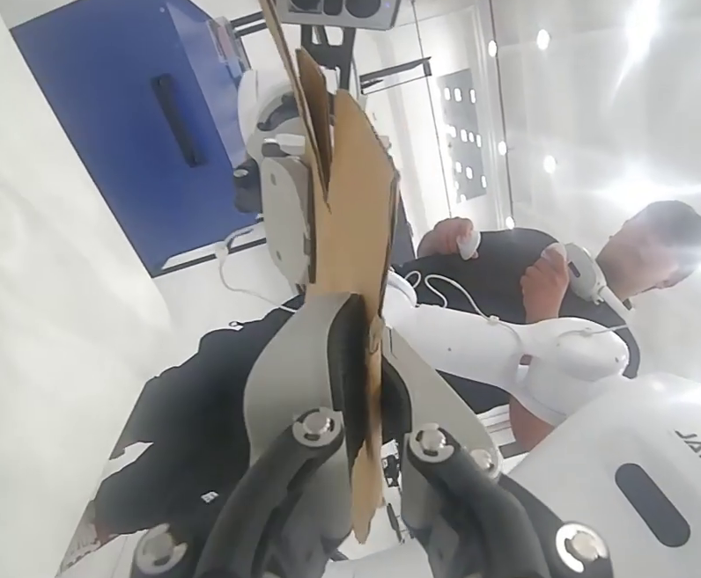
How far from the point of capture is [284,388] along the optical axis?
0.347 ft

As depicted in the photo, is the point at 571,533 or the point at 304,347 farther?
the point at 304,347

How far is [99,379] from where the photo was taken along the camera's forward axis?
0.47 m

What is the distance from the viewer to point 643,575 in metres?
0.25

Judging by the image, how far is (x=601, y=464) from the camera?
1.070 ft

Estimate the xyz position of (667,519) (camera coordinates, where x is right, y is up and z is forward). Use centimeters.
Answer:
(22.8, -16.4, 26.4)

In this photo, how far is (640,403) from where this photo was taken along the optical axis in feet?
1.15

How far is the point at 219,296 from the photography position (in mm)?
2949

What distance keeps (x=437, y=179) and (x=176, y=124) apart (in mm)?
6172

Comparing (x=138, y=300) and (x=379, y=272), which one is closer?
(x=379, y=272)

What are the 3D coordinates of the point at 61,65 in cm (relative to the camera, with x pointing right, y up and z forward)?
(-43.4, 33.5, 66.8)

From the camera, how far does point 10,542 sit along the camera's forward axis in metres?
0.30

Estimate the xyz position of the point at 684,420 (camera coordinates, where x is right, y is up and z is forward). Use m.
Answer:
(0.274, -0.106, 0.312)

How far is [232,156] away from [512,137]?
687.7 centimetres

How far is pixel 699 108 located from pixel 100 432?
5.48m

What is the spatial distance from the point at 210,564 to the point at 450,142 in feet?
23.62

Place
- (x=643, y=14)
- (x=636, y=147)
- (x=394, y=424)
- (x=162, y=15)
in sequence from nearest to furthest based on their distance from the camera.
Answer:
1. (x=394, y=424)
2. (x=162, y=15)
3. (x=643, y=14)
4. (x=636, y=147)

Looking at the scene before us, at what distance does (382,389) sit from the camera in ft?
0.37

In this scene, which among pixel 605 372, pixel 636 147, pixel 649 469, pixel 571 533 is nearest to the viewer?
pixel 571 533

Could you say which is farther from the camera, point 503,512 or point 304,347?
point 304,347

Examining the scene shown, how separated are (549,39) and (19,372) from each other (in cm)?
678.2

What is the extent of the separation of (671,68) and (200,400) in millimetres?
5404

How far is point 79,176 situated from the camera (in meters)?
0.57
